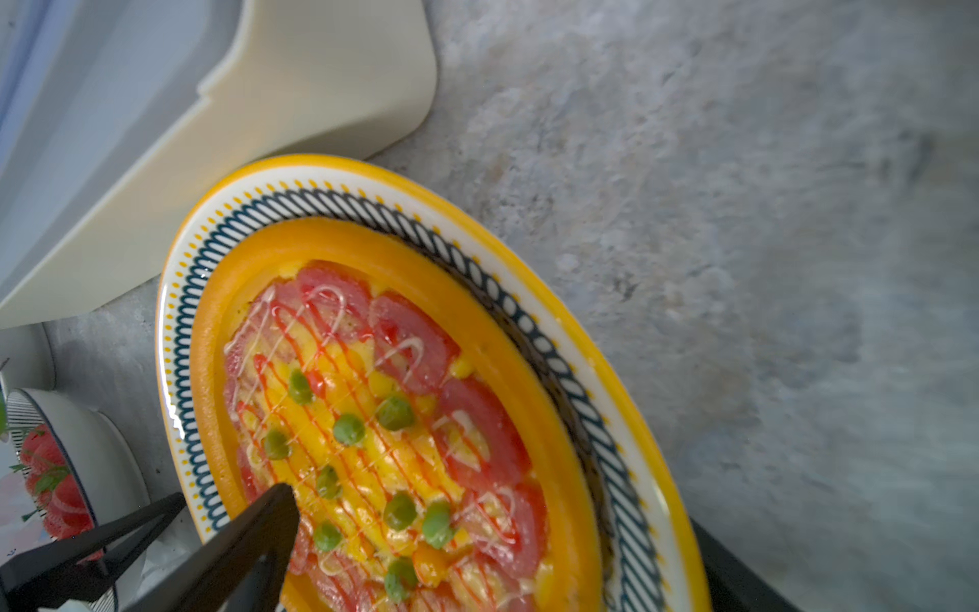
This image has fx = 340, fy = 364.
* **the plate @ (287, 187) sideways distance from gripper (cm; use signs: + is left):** 4.5
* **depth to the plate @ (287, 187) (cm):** 8.4
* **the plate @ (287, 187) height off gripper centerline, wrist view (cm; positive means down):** -7.4
